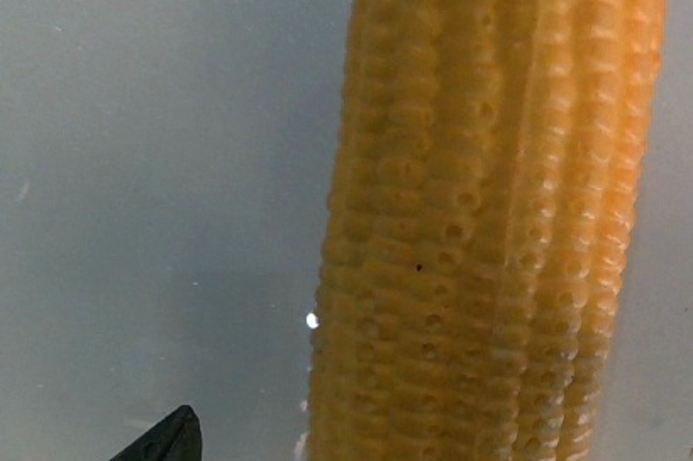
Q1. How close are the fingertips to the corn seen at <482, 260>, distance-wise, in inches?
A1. 1.1 inches

